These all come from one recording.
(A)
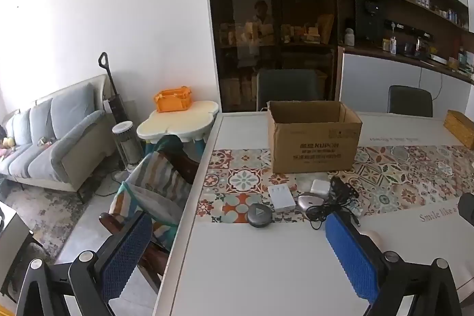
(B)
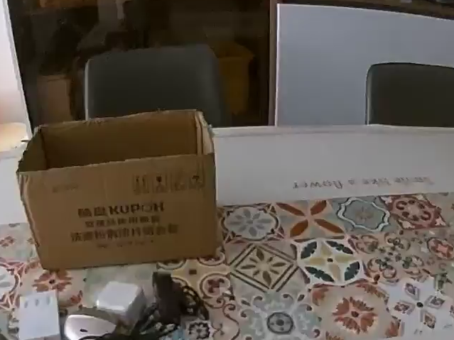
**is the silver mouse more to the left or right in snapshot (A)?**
right

